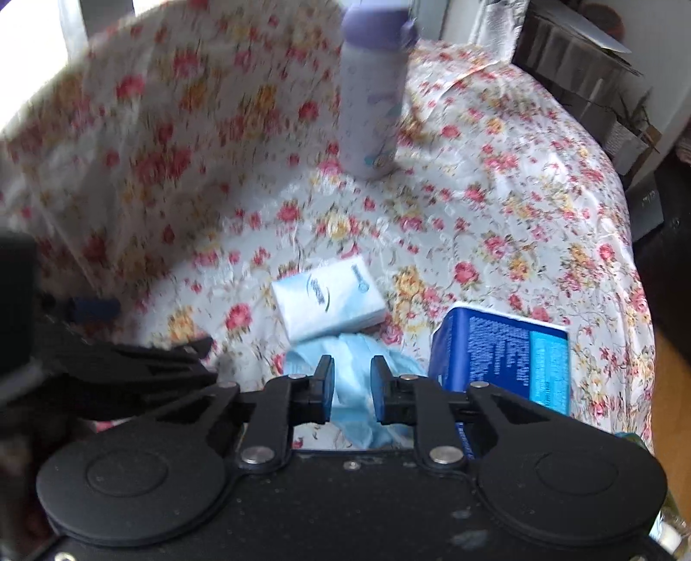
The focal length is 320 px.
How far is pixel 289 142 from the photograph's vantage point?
0.317 meters

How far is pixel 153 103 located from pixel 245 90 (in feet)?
0.325

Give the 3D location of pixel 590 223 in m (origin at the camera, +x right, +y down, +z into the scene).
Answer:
(0.301, -0.078, 0.324)

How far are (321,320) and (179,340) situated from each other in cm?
12.1

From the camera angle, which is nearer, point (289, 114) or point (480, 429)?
point (480, 429)

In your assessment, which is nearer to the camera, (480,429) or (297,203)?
(480,429)

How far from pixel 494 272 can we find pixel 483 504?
267mm

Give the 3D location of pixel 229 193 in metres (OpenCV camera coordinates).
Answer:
(-0.122, -0.091, 0.294)

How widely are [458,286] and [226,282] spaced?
201 millimetres

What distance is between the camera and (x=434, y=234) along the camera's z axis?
29.7 cm

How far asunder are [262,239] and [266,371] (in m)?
0.122

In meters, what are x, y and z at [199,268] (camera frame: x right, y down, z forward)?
(-0.138, -0.015, 0.265)

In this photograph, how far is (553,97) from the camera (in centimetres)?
58.0

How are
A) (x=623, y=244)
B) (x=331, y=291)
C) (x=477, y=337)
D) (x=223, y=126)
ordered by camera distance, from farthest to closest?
(x=623, y=244), (x=223, y=126), (x=331, y=291), (x=477, y=337)

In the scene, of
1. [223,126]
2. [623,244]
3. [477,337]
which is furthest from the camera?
[623,244]

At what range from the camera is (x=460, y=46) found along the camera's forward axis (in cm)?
47.8

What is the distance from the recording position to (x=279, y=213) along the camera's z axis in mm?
301

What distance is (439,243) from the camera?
0.292 metres

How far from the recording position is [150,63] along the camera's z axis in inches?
6.85

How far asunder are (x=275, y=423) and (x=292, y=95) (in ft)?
1.098

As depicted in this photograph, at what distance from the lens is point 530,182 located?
352mm

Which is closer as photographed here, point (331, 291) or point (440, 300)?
point (331, 291)

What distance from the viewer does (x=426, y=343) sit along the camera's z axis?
0.244 metres
